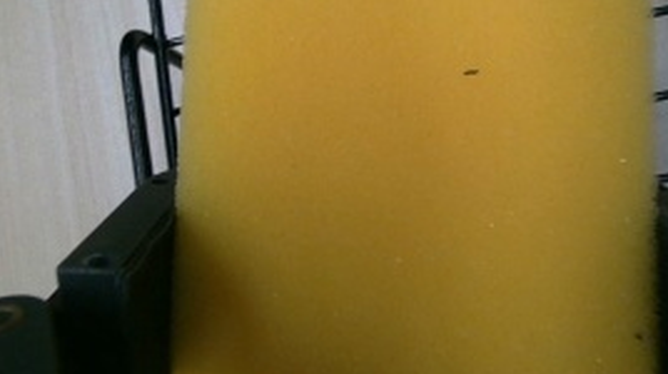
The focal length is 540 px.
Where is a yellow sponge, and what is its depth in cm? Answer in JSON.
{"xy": [412, 307], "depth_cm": 7.3}
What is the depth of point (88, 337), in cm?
6.5
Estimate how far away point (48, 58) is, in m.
0.179
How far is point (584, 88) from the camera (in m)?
0.073
